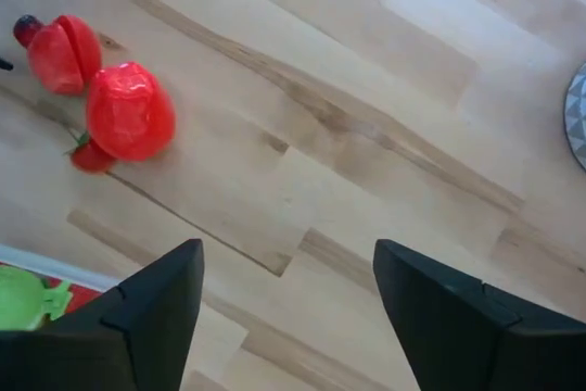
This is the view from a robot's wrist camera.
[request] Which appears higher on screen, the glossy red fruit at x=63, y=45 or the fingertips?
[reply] The glossy red fruit at x=63, y=45.
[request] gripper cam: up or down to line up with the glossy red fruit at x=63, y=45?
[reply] Up.
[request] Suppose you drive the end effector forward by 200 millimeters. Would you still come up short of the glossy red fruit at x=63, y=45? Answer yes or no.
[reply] No.
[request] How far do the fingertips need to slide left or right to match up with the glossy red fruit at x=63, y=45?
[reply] Left: 140 millimeters.
